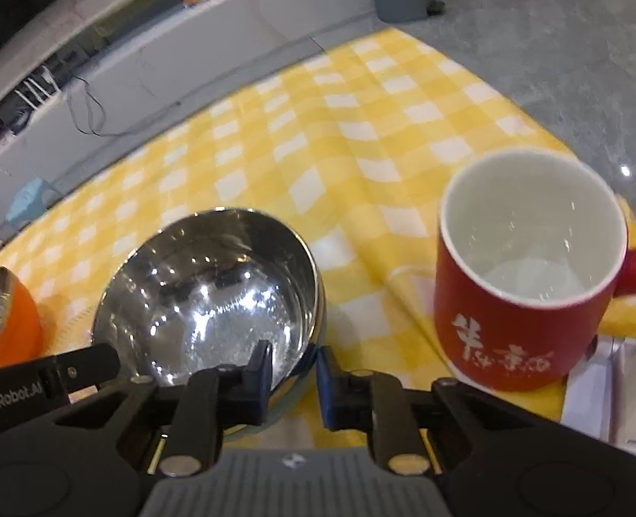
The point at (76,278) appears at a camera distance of 35.9 cm.
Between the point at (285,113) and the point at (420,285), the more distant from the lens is the point at (285,113).
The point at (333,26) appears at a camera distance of 142.8 cm.
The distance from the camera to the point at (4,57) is 118.6 cm.
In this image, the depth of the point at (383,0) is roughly 125.7 cm.
